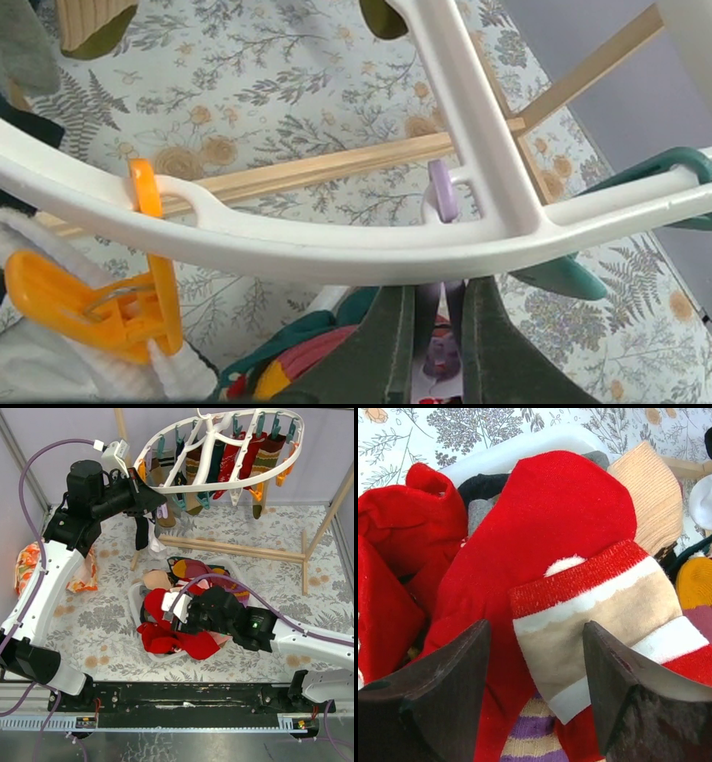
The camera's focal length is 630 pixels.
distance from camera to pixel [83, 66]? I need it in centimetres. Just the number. 56.5
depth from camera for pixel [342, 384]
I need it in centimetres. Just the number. 8.2
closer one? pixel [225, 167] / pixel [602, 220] pixel [602, 220]
